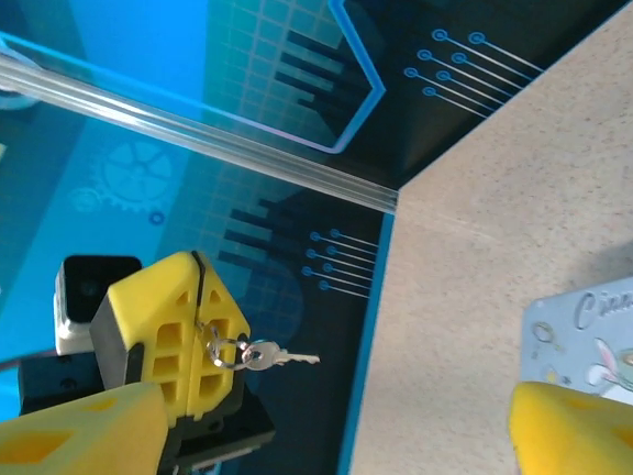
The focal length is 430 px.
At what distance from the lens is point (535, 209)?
440 mm

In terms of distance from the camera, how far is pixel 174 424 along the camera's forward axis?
16.8 cm

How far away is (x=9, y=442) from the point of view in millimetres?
72

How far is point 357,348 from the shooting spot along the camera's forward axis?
0.830m

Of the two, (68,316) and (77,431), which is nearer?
(77,431)

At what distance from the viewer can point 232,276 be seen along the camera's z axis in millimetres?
803

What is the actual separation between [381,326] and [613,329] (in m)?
0.520

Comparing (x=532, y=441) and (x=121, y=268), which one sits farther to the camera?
(x=121, y=268)

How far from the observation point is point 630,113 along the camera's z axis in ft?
1.175

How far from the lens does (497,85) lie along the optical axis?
0.564 m

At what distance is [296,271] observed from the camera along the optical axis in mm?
838

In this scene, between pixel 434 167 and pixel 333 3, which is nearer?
pixel 333 3

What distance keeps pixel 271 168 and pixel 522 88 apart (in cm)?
47.5

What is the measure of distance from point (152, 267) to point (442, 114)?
57.2cm

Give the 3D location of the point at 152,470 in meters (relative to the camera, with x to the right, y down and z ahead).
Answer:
(-0.034, 0.049, 0.090)

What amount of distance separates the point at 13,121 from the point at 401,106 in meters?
0.678

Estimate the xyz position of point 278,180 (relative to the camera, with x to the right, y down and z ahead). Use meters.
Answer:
(-0.076, -0.114, 0.874)
